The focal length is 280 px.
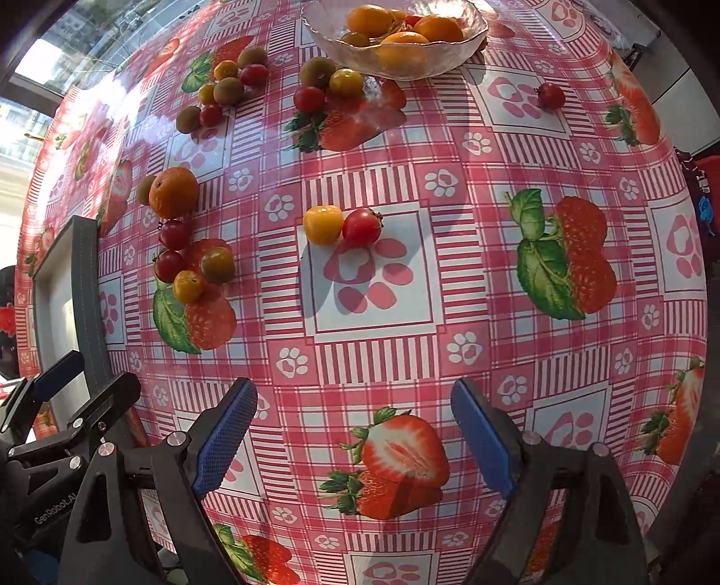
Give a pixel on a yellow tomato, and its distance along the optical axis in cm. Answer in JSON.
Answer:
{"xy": [323, 224], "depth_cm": 13.8}

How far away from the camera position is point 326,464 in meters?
0.156

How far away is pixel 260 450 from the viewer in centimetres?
16.4

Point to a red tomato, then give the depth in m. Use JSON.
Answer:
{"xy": [361, 226], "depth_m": 0.136}

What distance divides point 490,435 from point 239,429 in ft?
0.288

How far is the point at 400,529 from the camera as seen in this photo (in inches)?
5.82

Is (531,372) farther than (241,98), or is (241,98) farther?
(241,98)

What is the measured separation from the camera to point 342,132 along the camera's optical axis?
15.3 cm

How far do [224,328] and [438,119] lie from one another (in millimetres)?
196

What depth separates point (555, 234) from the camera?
132 mm

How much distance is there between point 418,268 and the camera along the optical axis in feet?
0.481

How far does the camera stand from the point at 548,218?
0.433ft

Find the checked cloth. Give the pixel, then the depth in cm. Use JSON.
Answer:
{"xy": [374, 360], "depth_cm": 15.1}

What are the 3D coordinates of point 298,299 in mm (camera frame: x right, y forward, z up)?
(-32, 157, 4)

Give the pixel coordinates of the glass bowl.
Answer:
[468,47]

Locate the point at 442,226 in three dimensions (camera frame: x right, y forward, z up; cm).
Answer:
(4.9, 14.4, 4.5)

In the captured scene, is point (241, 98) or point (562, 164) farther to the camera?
point (241, 98)

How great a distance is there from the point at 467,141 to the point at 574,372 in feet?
0.528

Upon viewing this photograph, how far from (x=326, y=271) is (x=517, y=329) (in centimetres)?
11.5

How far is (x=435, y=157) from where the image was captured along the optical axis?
0.144 meters
